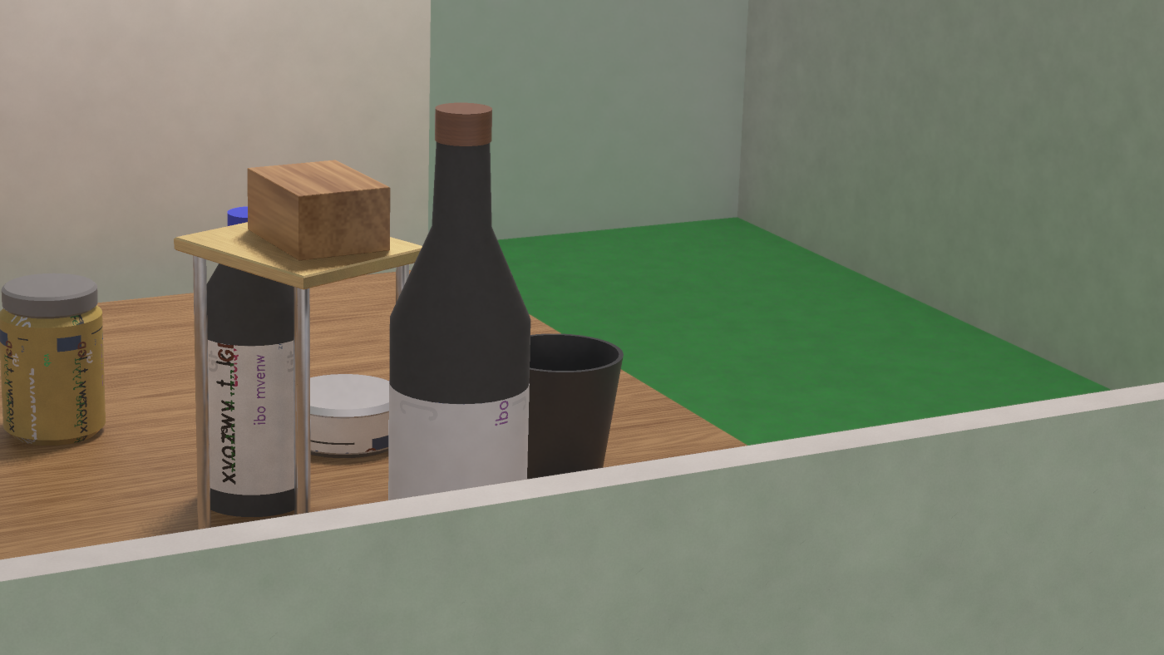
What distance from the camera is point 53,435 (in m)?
1.569

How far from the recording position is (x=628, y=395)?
171.9cm

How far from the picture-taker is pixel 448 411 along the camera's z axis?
1.224 metres

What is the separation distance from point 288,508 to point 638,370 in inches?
124.73

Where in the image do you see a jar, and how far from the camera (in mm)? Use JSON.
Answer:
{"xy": [51, 359], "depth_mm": 1554}

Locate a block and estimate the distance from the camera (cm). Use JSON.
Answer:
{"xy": [318, 209], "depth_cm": 130.9}

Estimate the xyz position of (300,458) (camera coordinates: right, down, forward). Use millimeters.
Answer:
(-161, 75, 1323)

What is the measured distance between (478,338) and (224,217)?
0.850 meters

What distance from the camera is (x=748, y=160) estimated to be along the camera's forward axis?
578.5 centimetres

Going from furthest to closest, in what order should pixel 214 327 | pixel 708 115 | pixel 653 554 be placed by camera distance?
pixel 708 115
pixel 214 327
pixel 653 554

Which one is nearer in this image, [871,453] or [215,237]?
[871,453]

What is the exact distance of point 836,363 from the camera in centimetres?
470.9

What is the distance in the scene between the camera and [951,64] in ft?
16.309

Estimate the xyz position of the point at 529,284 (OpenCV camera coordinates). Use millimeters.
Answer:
(-119, -96, 5204)

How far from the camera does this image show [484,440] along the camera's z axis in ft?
4.041

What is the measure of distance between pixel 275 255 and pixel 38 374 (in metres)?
0.311

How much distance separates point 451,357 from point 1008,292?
12.410ft

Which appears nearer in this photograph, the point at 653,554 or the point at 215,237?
the point at 653,554

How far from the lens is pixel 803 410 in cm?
442.0
